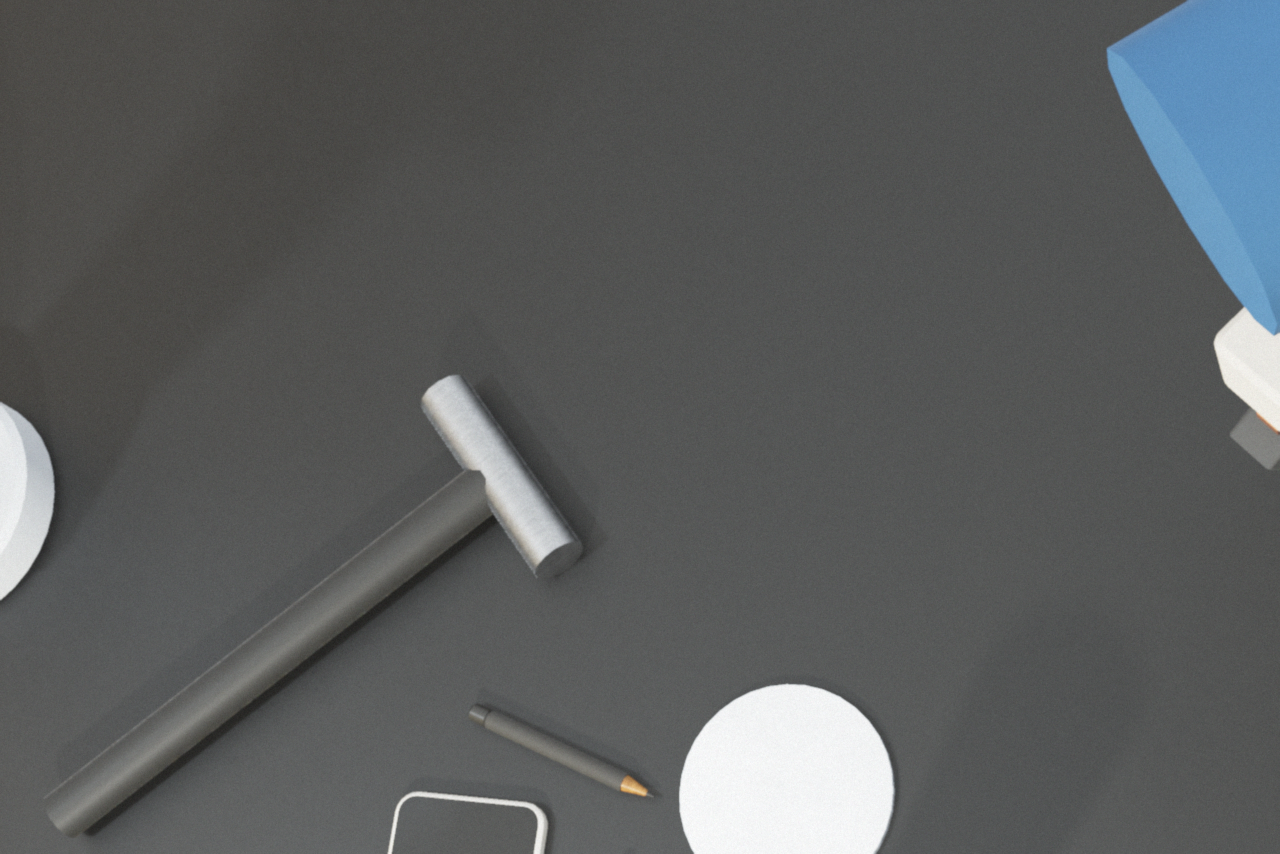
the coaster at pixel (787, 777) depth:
111.7 cm
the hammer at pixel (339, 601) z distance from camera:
119.3 cm
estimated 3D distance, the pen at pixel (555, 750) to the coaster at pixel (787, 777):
11.1 cm
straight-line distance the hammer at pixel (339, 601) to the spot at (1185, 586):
39.9 cm
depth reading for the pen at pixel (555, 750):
115.0 cm
